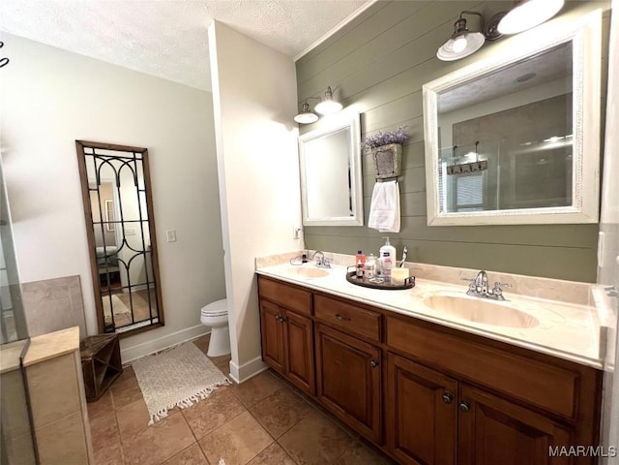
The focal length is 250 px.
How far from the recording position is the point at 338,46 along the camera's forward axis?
1.90 m

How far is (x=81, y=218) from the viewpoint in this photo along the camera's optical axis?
2.04 metres

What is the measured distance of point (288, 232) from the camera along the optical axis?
224 cm

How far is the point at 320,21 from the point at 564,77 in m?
1.53

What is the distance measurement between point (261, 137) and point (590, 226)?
2.00 meters

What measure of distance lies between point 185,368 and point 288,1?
2.89 m

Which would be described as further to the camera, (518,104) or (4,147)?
(4,147)

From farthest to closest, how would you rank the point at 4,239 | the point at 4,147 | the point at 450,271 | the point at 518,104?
the point at 4,147 > the point at 450,271 > the point at 518,104 > the point at 4,239

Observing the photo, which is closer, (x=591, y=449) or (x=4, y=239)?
(x=591, y=449)

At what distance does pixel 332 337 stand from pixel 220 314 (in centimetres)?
127

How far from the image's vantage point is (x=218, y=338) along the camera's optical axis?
2367 millimetres

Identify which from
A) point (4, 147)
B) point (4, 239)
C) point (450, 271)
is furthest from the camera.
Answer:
point (4, 147)

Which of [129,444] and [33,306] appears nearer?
[129,444]

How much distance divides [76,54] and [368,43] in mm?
2326

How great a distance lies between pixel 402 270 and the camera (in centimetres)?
141

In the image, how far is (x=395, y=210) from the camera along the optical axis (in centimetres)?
162

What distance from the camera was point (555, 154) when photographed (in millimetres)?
1093

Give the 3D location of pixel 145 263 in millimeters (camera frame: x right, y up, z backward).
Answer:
(-1586, -295, -2398)

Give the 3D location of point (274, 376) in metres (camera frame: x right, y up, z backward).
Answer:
(-0.29, -1.17, -2.03)

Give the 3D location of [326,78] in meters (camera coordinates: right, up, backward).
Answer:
(0.14, 1.25, -2.02)

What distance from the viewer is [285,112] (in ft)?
7.18

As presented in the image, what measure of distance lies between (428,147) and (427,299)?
860mm

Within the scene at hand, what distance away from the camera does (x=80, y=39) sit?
1.85m
